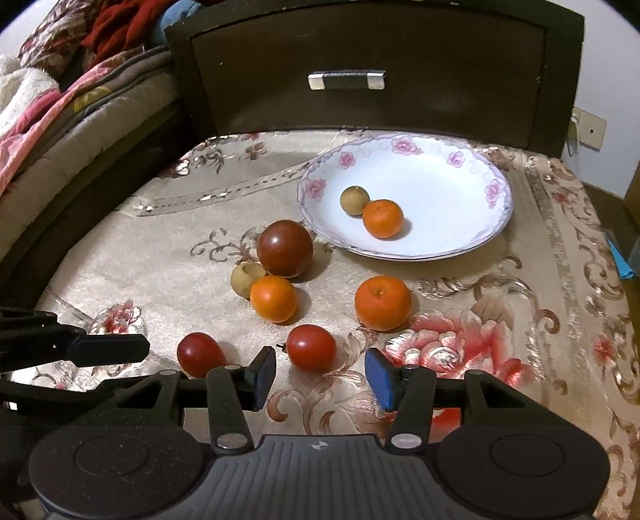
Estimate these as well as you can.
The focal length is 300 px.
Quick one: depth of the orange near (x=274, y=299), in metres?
0.187 m, roughly.
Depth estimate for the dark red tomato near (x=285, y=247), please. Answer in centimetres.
Maybe 20.1 cm.
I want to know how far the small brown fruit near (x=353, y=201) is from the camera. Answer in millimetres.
Its depth is about 227 mm.
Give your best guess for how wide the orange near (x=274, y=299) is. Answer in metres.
Around 0.034 m across.
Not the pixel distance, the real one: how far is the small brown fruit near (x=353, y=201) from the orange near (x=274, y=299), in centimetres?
Somewhere around 10.0 cm.
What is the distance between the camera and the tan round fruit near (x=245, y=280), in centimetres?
It's roughly 20.4 cm from the lens.
